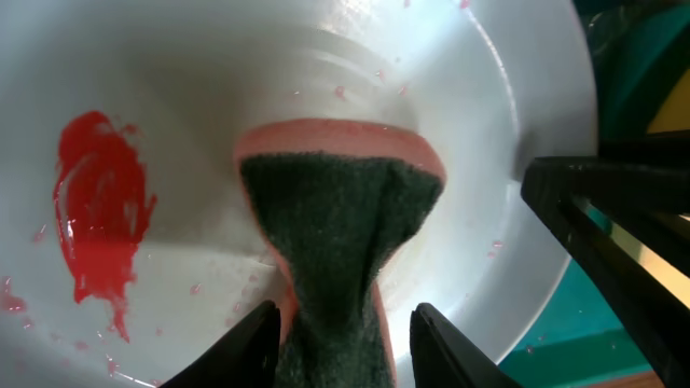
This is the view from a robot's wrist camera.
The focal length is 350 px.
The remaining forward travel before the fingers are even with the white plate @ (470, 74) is 3.7 cm.
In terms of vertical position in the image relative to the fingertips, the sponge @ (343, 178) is further up.
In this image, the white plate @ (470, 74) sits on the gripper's right.
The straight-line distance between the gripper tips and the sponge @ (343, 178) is 4.4 cm.
